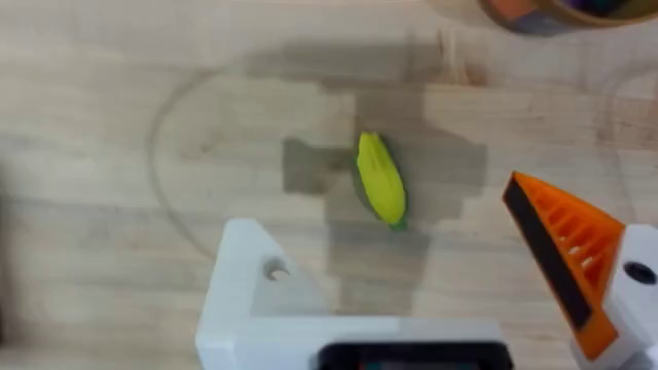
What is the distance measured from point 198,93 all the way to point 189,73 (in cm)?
1.9

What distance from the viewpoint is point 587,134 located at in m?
0.349

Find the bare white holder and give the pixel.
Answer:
[257,298]

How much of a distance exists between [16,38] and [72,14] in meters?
0.055

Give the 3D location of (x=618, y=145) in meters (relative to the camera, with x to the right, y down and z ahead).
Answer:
(0.274, -0.041, 0.351)

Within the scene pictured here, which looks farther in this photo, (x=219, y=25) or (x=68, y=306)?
(x=68, y=306)

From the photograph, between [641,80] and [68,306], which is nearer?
[641,80]

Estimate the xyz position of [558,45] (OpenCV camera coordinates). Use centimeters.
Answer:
(21.0, -12.9, 33.8)

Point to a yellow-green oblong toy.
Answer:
(380, 180)

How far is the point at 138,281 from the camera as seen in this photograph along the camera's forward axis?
14.47 inches

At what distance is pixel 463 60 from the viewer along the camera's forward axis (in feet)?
1.116

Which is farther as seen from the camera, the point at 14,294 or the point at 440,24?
the point at 14,294

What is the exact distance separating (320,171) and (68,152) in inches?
9.29

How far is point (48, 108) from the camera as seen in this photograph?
1.131 ft

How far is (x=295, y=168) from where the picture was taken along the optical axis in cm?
35.4

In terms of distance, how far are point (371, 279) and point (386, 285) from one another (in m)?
0.016

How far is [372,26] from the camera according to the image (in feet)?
1.105

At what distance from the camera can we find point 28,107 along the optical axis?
34.5cm

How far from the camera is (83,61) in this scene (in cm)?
34.0
